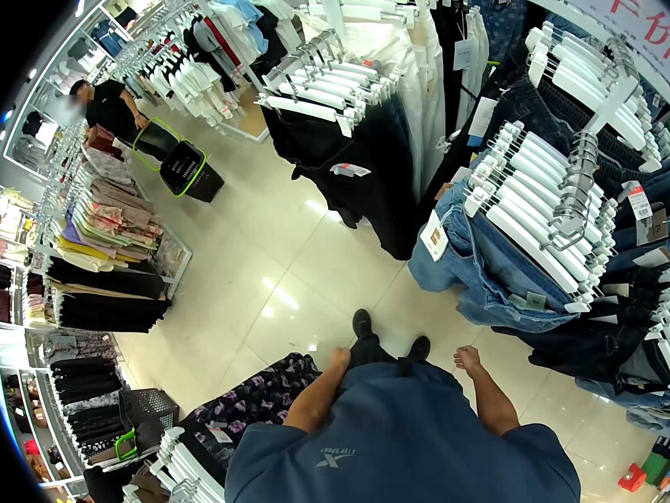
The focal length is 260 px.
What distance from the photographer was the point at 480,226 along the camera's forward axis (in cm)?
39.2

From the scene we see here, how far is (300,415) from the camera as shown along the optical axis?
0.390m

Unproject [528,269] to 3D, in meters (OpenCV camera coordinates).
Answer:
(0.332, 0.025, 0.351)

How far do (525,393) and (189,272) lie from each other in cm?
280.9

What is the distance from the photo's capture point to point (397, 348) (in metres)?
1.440

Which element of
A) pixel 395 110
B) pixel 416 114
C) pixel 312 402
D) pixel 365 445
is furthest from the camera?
pixel 416 114

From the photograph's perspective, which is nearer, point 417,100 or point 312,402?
point 312,402

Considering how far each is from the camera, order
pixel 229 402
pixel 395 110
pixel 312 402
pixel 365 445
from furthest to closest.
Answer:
pixel 229 402 → pixel 395 110 → pixel 312 402 → pixel 365 445

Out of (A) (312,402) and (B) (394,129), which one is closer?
(A) (312,402)

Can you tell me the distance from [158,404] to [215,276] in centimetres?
126.7

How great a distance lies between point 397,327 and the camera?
4.640 ft

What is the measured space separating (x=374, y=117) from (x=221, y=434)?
0.823m

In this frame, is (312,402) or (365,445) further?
(312,402)

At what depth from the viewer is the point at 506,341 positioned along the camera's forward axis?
1202 mm

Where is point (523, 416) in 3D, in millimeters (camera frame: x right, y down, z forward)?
(1275, 1145, 1139)

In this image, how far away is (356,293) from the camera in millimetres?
1576

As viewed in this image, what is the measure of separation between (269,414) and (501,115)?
1.050 m

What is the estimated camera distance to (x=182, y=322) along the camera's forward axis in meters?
1.898

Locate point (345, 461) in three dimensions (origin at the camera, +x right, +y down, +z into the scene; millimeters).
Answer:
(2, 219, 203)

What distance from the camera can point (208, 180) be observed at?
7.094 feet

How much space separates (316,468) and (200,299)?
2.092 metres

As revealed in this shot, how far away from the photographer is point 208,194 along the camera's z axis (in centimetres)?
214.7

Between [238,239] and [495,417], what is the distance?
2.006 m
